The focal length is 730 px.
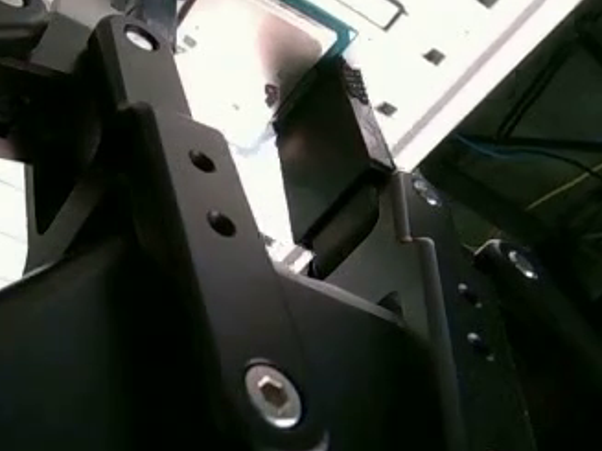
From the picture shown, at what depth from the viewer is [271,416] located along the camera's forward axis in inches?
2.66

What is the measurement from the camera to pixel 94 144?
9.7 cm

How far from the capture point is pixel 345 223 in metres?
0.137

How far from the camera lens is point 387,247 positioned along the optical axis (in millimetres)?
119

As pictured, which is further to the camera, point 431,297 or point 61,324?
point 431,297

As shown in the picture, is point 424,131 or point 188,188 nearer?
point 188,188

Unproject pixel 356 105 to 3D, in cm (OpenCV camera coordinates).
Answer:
(1.1, -2.4, 14.6)

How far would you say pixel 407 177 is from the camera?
13.2 cm

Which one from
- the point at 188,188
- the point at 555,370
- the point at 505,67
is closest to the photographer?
the point at 188,188

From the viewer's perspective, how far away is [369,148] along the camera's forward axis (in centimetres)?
13.7

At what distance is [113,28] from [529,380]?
0.280 ft

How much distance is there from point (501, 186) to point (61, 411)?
1.589m

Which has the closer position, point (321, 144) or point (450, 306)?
point (450, 306)

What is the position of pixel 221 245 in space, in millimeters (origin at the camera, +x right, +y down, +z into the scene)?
(-9, 2, 81)

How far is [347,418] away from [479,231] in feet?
5.313

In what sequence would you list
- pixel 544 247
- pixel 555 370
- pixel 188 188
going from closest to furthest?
pixel 188 188 < pixel 555 370 < pixel 544 247

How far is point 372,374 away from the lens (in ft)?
0.301

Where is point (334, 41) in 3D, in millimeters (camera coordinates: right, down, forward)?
(7, -38, 152)

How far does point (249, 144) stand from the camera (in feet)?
0.544

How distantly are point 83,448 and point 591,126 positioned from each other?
5.152ft

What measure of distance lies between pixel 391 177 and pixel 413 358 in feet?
0.144

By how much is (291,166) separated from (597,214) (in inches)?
65.39

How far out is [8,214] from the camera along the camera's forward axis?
440 millimetres
